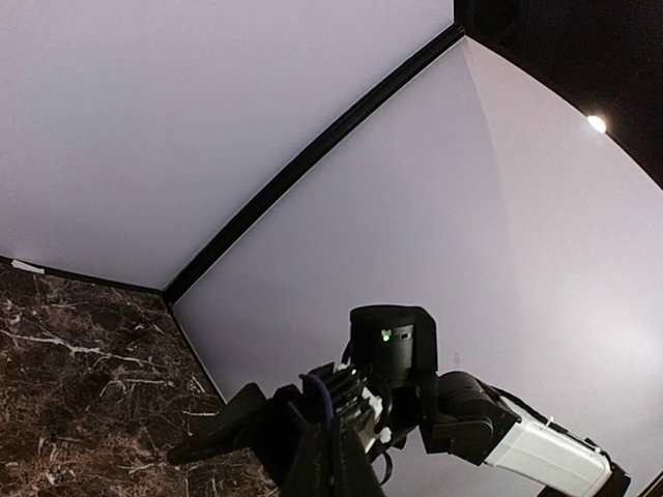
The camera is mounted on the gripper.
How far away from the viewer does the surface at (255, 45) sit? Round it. 19 in
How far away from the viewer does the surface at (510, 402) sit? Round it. 11 in
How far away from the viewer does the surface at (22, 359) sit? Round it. 13 in
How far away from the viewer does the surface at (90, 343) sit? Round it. 18 in
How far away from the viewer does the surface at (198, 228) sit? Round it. 28 in
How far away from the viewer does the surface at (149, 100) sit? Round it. 17 in
